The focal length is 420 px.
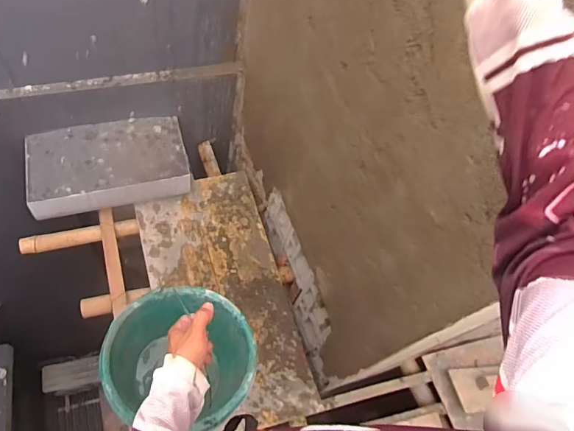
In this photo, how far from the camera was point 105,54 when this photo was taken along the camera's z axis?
1.378m

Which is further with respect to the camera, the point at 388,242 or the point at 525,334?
the point at 388,242

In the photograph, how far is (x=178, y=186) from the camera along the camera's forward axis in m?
1.577

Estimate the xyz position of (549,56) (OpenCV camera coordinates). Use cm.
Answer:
(20.3, -12.5, 36.4)

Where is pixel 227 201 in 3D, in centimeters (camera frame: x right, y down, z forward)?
(-25.7, -5.9, 175.5)

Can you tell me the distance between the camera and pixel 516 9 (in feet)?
1.174

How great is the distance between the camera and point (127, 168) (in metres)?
1.540

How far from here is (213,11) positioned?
1426 millimetres

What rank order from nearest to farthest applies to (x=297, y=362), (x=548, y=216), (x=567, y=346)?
(x=567, y=346), (x=548, y=216), (x=297, y=362)

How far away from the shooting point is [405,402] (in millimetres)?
1759

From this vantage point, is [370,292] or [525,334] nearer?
[525,334]

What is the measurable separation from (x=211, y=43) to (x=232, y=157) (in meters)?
0.622

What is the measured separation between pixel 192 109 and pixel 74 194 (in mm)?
575

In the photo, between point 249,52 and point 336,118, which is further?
point 249,52

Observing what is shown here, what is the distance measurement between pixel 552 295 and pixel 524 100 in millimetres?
153

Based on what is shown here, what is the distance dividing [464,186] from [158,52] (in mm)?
1182

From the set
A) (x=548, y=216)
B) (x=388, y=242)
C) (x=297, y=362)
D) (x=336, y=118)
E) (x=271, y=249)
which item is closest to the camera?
(x=548, y=216)

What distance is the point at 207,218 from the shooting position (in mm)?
1700

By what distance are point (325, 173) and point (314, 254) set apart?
11.62 inches

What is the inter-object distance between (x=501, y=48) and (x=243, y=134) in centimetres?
155.3

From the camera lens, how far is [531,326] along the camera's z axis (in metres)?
0.335

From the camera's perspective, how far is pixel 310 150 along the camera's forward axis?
1260mm

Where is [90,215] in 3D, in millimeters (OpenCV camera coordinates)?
(-999, 0, 2016)
